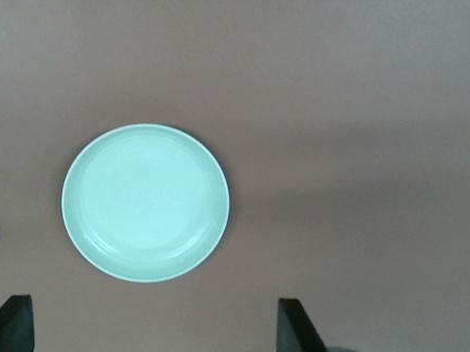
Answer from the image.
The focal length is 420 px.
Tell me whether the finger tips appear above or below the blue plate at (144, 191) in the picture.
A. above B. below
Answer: B. below
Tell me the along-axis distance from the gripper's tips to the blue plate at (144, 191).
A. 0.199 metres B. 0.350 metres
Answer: B. 0.350 metres
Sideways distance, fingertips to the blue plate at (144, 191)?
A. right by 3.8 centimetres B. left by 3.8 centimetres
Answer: B. left by 3.8 centimetres
